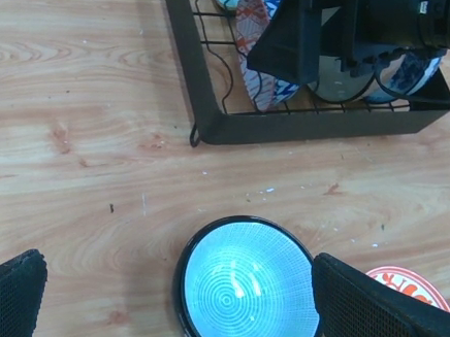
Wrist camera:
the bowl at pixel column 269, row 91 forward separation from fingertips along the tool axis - 0.287 metres
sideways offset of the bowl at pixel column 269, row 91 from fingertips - right: 0.085 metres
